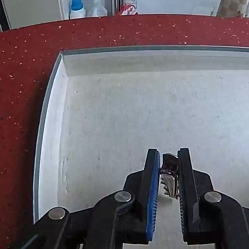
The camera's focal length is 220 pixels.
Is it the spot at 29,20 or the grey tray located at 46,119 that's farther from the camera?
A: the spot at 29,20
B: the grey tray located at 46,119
A

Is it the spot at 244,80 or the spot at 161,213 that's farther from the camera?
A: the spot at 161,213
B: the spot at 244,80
B

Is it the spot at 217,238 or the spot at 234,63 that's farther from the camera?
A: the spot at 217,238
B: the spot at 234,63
B

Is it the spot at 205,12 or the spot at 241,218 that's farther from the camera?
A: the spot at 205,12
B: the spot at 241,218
A

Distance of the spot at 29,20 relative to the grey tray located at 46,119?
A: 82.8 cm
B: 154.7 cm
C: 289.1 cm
A

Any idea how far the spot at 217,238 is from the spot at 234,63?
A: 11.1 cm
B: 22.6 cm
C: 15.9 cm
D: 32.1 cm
B

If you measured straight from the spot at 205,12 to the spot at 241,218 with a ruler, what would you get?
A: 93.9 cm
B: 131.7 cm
B

